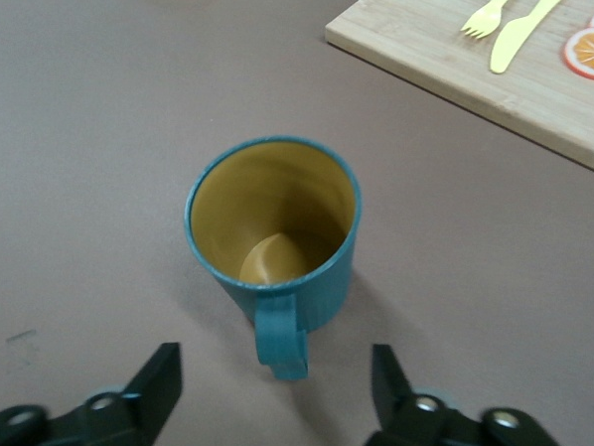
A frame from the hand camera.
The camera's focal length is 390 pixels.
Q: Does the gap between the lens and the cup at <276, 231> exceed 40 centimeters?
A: no
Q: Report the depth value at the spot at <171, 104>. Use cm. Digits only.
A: 36
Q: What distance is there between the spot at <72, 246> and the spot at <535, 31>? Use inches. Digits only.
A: 17
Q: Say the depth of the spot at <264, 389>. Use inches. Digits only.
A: 9
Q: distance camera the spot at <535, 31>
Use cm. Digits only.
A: 34
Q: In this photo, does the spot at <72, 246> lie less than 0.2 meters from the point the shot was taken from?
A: no
